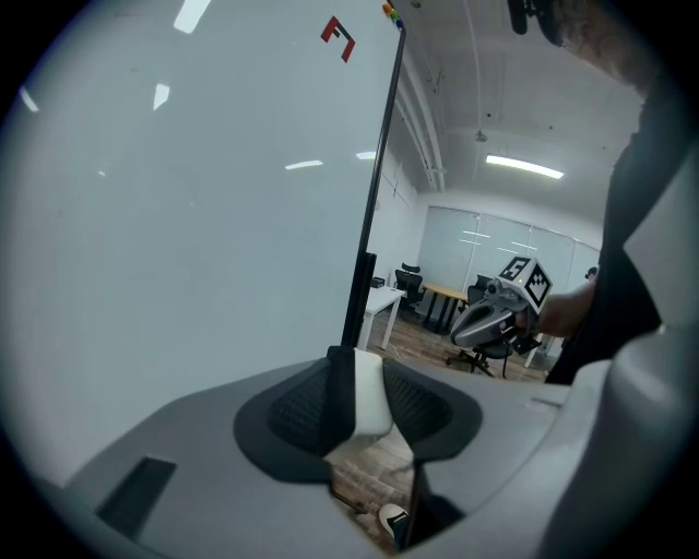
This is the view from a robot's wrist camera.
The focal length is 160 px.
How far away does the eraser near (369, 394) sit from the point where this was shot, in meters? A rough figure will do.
0.10 meters
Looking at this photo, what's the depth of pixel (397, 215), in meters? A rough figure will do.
2.66 meters
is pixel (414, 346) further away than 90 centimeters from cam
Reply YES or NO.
YES
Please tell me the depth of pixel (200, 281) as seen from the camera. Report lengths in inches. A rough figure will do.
3 inches
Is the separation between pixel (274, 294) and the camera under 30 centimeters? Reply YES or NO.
YES
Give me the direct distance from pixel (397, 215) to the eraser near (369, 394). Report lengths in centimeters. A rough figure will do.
291 centimeters
